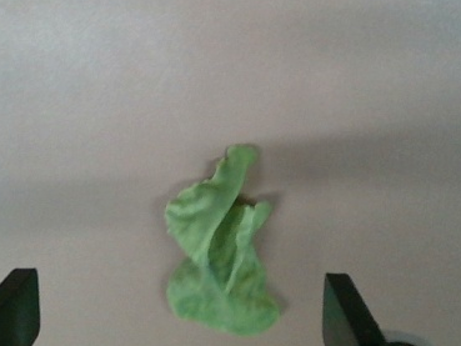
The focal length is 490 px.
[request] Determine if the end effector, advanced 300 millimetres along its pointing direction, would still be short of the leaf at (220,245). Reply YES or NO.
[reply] NO
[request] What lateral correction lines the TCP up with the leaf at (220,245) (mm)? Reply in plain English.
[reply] Something like 15 millimetres to the right.
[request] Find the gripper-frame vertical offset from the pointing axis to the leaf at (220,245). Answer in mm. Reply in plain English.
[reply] Shift 30 millimetres down.
